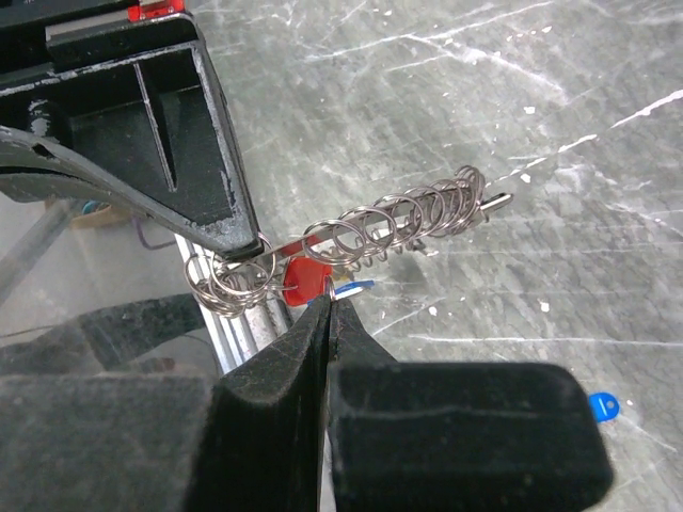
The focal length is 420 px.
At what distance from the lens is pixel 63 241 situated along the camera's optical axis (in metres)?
0.530

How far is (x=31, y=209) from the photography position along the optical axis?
0.547 metres

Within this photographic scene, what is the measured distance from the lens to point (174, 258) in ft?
1.560

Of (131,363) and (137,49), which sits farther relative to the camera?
(131,363)

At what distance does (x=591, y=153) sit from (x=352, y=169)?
209 mm

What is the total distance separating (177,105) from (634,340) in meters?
0.368

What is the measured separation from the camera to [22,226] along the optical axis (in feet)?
1.810

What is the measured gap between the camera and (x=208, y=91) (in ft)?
0.504

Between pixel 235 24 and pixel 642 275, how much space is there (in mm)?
465

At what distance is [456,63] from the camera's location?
1.250ft

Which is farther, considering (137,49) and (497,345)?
(497,345)

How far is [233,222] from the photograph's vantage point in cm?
14.5

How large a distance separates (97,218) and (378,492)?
575mm

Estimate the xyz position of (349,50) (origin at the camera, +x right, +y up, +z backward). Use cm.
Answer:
(0.0, 20.0, -41.3)

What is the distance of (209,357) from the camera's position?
460mm

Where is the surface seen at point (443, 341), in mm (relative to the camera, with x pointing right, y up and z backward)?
(86, -81, -382)

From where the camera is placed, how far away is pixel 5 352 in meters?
0.561

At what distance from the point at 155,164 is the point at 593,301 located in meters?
0.342

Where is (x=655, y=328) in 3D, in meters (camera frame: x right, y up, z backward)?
(0.245, -0.060, -0.332)

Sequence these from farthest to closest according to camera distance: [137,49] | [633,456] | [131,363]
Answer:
[131,363] → [633,456] → [137,49]

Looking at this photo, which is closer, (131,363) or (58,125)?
(58,125)

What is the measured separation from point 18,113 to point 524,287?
1.158 feet

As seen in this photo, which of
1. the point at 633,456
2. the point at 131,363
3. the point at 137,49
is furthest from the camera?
the point at 131,363
